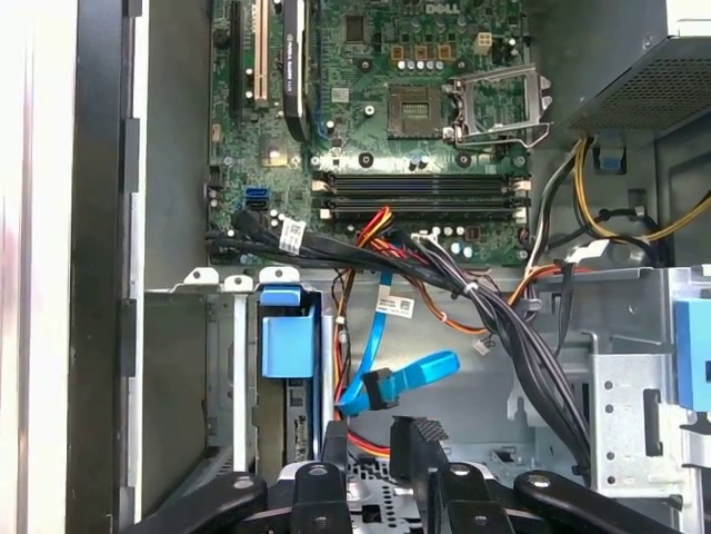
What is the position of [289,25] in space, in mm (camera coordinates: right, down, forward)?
(-39, -153, 271)

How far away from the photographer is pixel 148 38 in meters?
0.188

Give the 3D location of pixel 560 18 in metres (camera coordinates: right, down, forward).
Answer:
(0.143, -0.174, 0.300)

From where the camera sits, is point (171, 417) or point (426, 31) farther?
point (426, 31)

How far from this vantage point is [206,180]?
0.325 m

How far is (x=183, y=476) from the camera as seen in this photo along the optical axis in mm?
278

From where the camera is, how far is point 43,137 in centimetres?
35.5

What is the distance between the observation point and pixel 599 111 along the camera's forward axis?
0.922 ft

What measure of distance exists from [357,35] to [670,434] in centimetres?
32.6

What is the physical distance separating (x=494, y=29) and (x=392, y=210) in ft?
0.557

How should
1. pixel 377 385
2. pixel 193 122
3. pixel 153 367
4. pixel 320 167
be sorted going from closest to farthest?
1. pixel 377 385
2. pixel 153 367
3. pixel 193 122
4. pixel 320 167

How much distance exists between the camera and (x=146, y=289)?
0.184 metres

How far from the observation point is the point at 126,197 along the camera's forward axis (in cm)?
18.1

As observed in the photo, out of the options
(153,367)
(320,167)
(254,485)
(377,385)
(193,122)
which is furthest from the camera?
(320,167)

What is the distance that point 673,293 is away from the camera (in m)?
0.189

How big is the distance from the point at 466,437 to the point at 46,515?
335mm

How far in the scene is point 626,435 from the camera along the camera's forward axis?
18.6 cm

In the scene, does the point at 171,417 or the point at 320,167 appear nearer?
the point at 171,417

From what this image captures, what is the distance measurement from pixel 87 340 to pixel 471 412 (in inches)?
10.81

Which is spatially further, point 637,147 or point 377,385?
point 637,147

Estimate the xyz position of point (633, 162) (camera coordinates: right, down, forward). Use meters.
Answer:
(0.224, -0.087, 0.348)

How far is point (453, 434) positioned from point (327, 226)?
189 millimetres

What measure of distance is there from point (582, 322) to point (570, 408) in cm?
5.8
